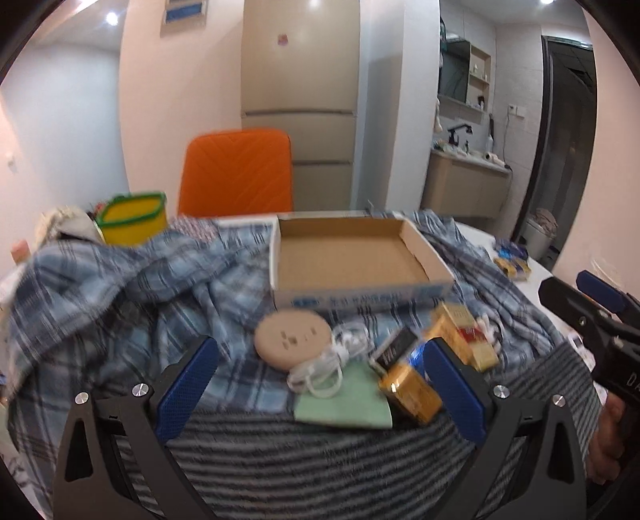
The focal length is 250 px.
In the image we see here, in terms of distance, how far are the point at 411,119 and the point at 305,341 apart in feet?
4.282

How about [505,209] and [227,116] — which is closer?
[227,116]

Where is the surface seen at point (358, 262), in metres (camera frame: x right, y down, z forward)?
(0.062, -0.007, 0.388)

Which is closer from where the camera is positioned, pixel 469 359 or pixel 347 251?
pixel 469 359

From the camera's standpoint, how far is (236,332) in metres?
0.262

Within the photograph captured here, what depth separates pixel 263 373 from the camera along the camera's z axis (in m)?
0.222

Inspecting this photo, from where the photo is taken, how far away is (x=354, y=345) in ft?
0.752

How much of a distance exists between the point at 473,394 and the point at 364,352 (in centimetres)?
17.6

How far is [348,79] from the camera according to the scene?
0.854 meters

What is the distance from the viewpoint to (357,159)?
159.8cm

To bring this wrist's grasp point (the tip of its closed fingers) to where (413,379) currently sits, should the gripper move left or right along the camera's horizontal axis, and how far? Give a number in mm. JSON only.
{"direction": "right", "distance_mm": 76}

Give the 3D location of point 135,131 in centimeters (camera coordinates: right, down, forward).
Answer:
(-123.0, -91.0, 110.5)

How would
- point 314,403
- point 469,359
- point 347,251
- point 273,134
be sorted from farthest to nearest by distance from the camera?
1. point 273,134
2. point 347,251
3. point 469,359
4. point 314,403

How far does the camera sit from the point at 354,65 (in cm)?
81.4

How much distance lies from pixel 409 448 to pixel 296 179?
1.116 m

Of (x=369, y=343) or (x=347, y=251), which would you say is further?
(x=347, y=251)

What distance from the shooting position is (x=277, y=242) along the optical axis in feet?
1.262

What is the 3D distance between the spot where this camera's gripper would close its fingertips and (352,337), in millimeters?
129

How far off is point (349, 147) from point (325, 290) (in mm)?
987

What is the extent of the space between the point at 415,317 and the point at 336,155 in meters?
0.969

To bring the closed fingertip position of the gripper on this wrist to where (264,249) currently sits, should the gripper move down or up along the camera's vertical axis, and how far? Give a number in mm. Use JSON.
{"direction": "up", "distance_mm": 65}

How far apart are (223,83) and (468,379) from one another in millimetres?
1685

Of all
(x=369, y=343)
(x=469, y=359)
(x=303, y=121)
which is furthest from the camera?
(x=303, y=121)

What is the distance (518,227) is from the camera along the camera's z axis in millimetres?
1525

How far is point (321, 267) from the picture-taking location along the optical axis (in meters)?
0.373

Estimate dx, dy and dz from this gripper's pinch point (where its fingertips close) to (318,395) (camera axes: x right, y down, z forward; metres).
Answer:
(0.000, 0.065, 0.043)

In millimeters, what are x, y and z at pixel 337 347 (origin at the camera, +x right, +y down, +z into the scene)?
(17, 73, 214)
